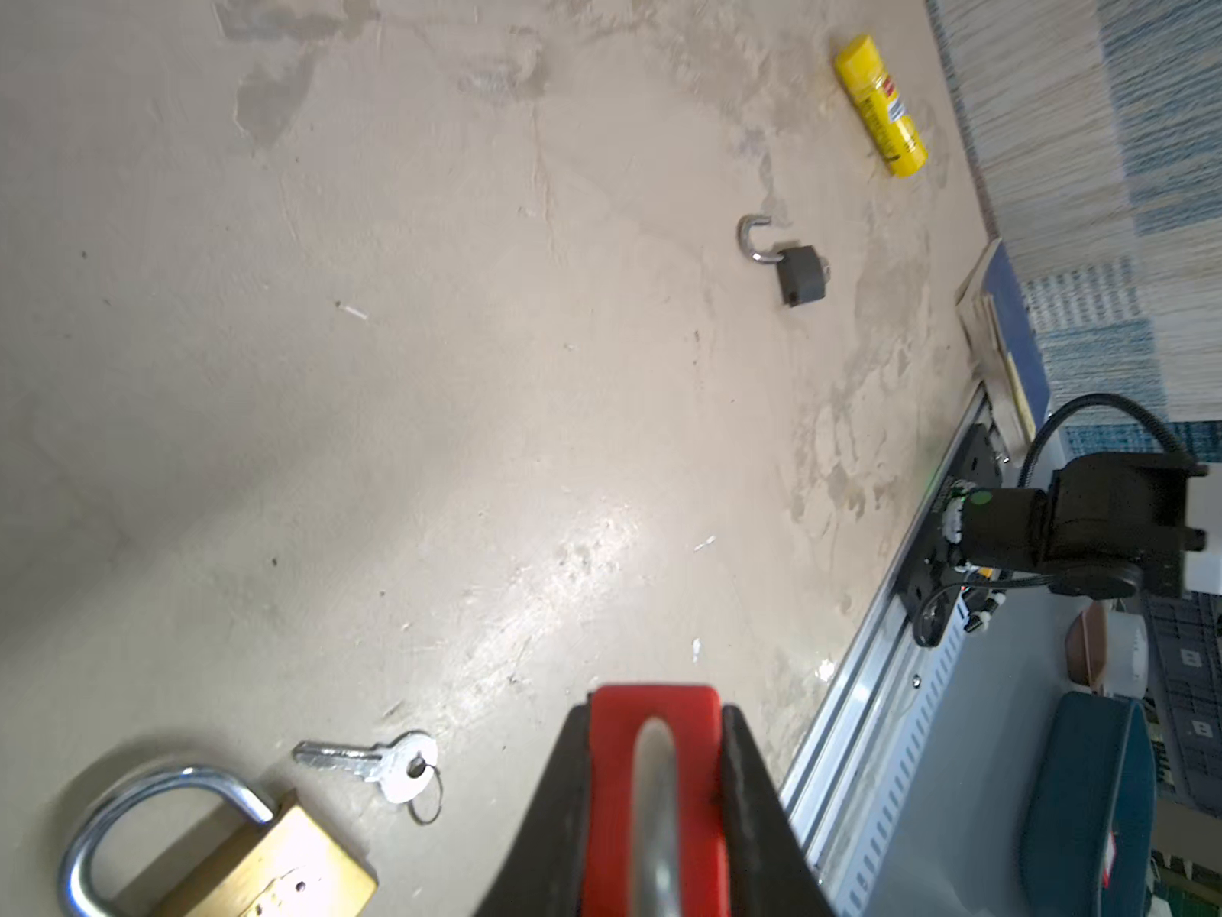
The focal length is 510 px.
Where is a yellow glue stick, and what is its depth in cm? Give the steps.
Position in the image: (868, 81)
Endpoints: (849, 45), (915, 172)
Size in the image = sqrt((915 - 849)**2 + (172 - 45)**2) = 143 px
Actual size ~ 9.9 cm
Depth = focal length * actual size / size in the image = 510 * 9.9 / 143 = 35.3 cm
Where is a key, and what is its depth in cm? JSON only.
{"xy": [395, 766], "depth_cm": 17.4}
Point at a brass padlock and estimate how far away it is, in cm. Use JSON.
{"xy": [277, 870], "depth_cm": 14.2}
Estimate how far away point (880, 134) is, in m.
0.380
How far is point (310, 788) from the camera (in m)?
0.160
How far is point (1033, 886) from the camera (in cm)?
49.0
